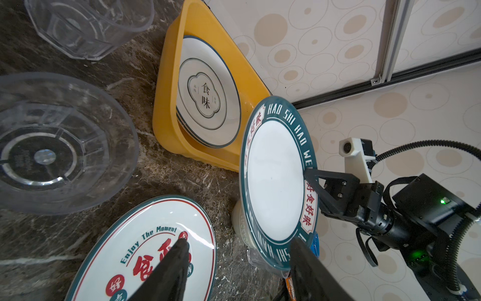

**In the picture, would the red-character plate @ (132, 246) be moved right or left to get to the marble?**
left

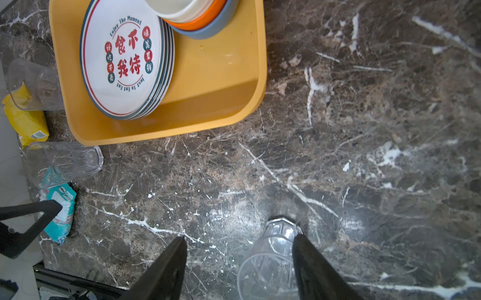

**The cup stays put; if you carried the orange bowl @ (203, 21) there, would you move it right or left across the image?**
left

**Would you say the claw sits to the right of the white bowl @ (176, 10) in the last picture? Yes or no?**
Yes

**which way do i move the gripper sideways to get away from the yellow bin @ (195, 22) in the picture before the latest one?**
right

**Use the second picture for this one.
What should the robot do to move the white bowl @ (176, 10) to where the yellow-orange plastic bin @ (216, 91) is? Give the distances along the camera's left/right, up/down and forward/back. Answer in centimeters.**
right 3.3, down 5.9, forward 8.0

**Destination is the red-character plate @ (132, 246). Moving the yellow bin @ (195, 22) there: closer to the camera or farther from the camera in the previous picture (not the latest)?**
closer

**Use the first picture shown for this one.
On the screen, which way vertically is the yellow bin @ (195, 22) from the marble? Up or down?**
up

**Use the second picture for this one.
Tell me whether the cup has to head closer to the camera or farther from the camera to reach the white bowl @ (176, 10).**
closer

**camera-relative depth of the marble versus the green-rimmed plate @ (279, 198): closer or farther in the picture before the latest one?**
closer

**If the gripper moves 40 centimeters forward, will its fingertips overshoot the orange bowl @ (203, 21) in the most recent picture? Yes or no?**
Yes

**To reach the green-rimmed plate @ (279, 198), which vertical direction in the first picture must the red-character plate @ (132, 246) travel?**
up

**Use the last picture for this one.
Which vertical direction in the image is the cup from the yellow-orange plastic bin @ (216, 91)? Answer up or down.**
down

